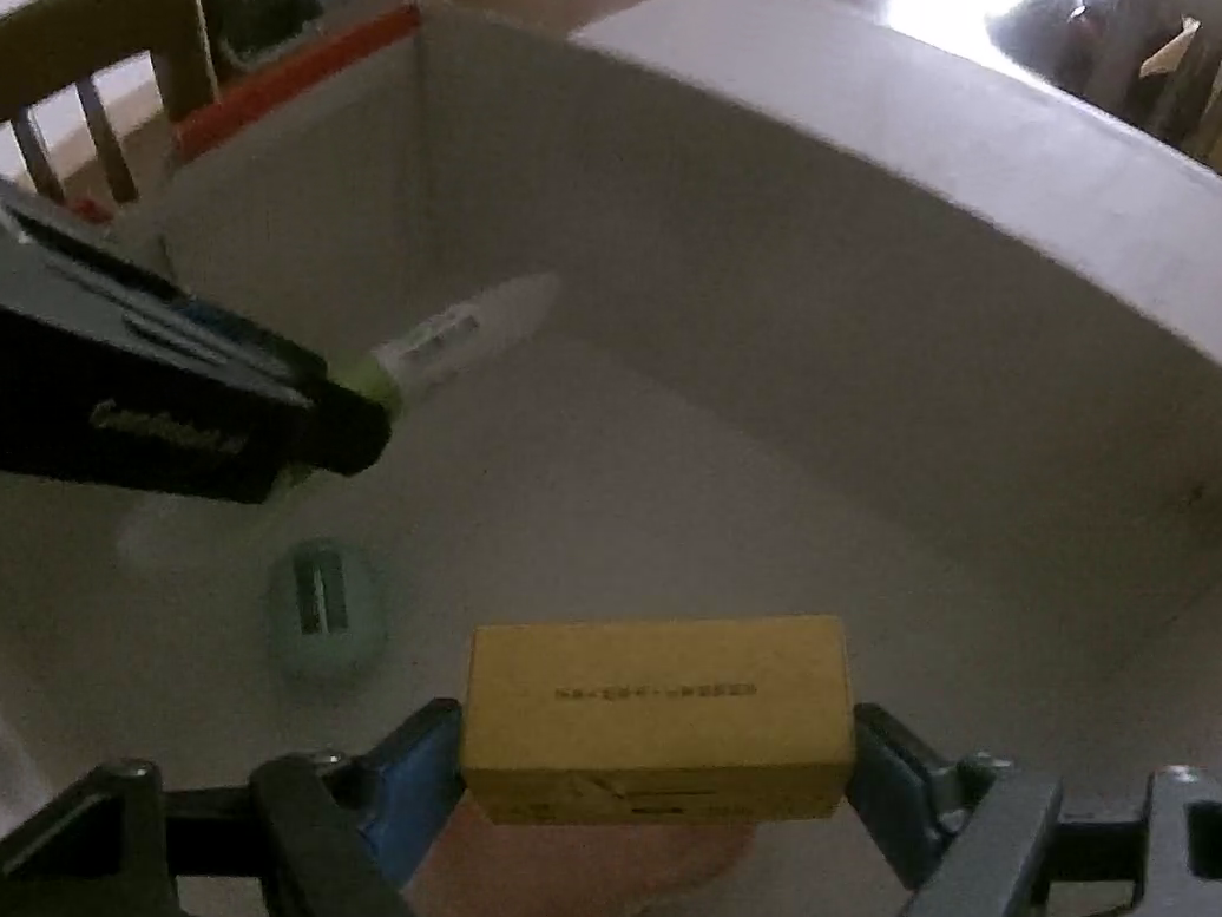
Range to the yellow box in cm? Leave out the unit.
13.4

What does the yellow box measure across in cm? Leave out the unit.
3.4

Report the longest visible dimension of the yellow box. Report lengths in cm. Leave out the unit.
6.2

